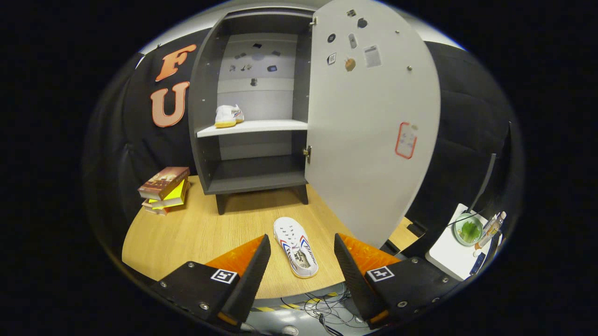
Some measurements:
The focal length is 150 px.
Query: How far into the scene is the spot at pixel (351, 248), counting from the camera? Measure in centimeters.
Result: 10.6cm
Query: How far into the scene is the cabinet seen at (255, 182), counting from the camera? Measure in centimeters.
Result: 49.4cm
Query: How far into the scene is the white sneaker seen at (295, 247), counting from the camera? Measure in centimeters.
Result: 32.8cm
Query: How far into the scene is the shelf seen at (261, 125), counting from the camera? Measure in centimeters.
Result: 44.0cm
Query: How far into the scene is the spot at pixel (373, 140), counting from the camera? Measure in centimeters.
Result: 22.5cm
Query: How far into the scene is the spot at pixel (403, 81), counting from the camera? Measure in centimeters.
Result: 13.5cm
